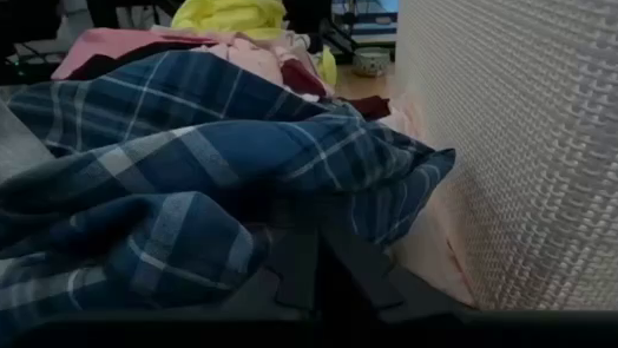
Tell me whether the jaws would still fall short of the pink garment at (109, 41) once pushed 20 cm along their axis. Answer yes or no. yes
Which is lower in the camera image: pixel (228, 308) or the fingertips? pixel (228, 308)
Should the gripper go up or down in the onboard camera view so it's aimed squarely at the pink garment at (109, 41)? up
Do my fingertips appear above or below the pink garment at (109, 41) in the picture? below
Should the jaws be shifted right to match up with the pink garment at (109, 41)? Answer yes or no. no
